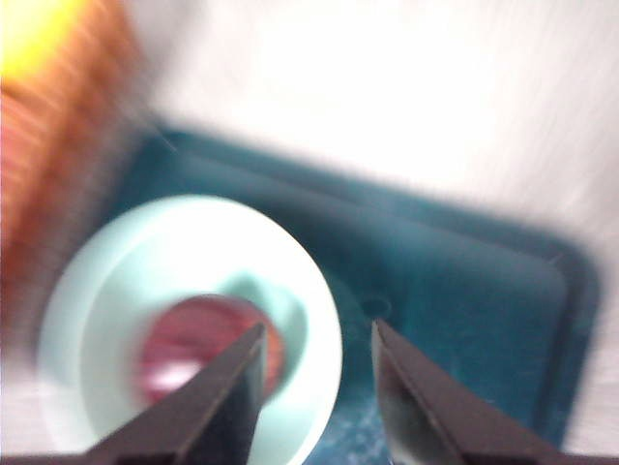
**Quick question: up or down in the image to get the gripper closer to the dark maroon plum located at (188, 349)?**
Down

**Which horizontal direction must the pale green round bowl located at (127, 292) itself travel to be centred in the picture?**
Right

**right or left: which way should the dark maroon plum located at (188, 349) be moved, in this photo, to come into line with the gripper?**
Right

